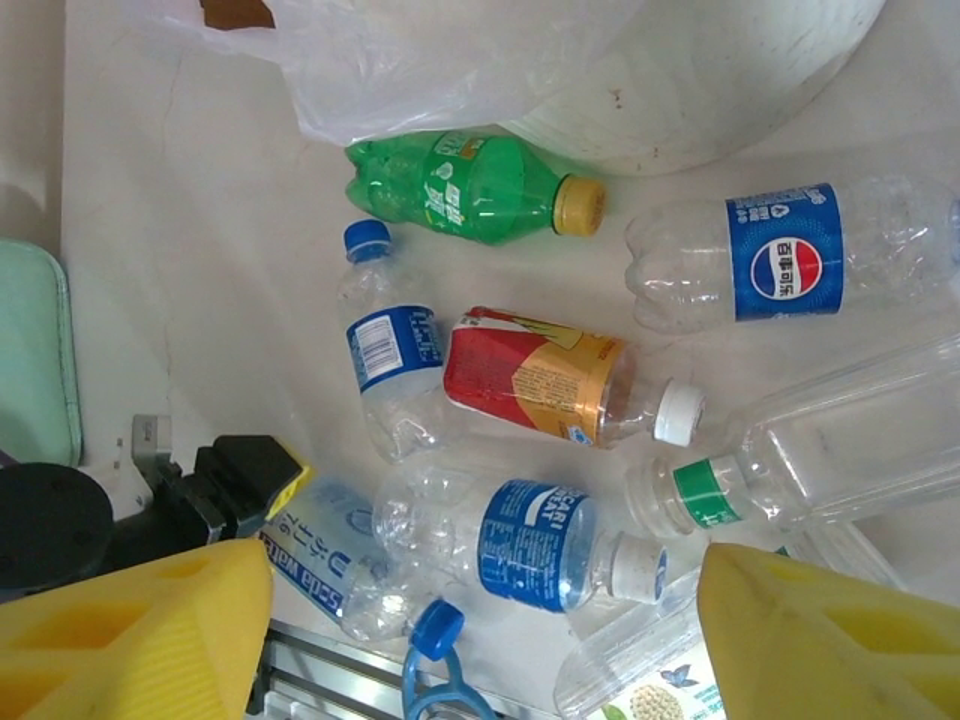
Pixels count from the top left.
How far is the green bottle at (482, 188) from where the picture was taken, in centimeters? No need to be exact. The camera is 31 centimeters from the green bottle at (482, 188).
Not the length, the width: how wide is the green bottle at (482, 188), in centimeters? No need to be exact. 5 centimeters wide.
